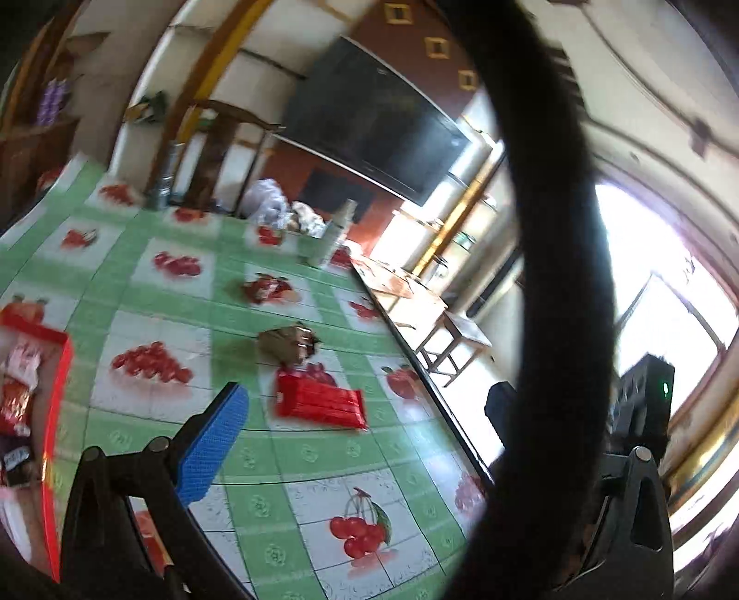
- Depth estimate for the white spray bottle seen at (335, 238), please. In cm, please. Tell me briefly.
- About 62.0 cm from the camera.
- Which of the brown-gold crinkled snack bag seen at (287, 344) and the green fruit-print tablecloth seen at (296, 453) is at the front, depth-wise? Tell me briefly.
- The green fruit-print tablecloth, by the look of it.
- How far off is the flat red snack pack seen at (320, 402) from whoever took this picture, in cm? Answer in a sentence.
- I'd say 32.3 cm.
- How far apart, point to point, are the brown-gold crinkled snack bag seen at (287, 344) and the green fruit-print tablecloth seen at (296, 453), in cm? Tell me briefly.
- Just about 13.2 cm.
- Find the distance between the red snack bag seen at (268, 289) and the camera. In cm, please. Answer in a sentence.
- I'd say 43.7 cm.
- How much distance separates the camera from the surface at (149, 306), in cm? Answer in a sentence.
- The depth is 28.8 cm.
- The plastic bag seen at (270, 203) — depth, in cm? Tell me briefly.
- 142.0 cm, roughly.
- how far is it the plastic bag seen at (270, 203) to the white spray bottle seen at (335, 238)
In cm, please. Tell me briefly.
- ~100.2 cm
